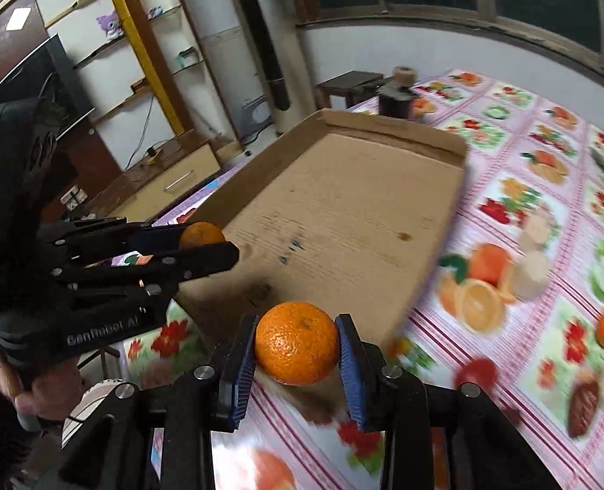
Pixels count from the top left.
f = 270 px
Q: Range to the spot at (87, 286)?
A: 0.095 m
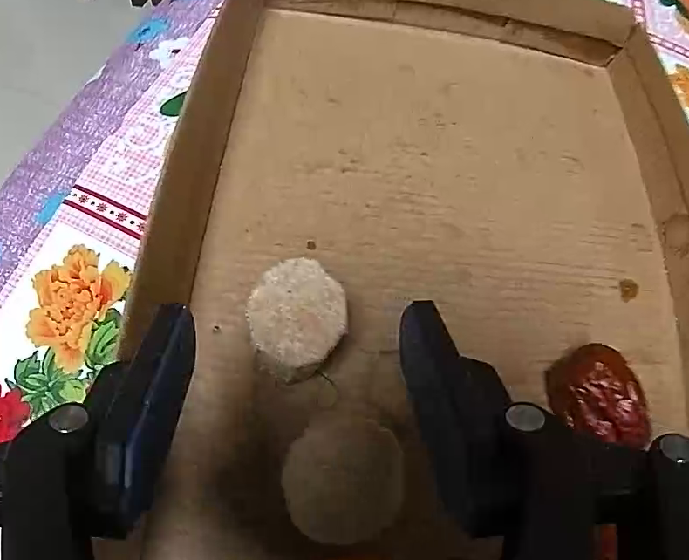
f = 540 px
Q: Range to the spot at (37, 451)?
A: 0.070 m
